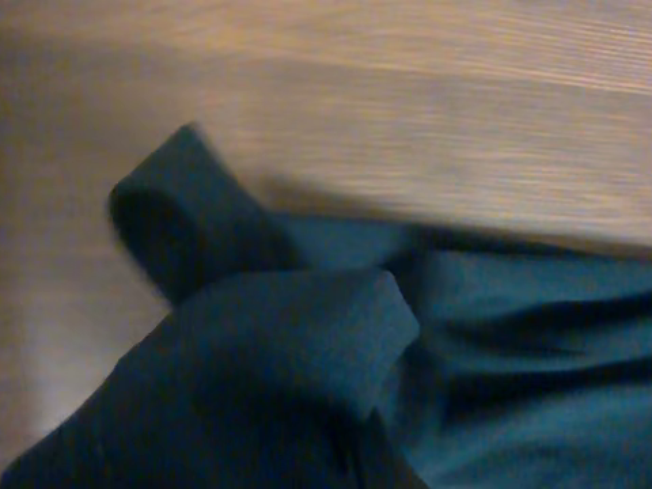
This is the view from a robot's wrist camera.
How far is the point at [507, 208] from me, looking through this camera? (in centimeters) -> Its depth is about 20.4 cm.
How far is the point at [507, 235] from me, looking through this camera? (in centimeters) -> Its depth is about 20.5 cm.
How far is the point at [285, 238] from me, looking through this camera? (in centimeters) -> Its depth is about 17.8 cm.
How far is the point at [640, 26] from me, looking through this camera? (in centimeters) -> Its depth is about 21.2 cm.
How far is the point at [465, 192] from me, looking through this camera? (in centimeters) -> Its depth is about 19.8 cm.
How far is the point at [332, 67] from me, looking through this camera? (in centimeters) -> Its depth is about 17.9 cm.
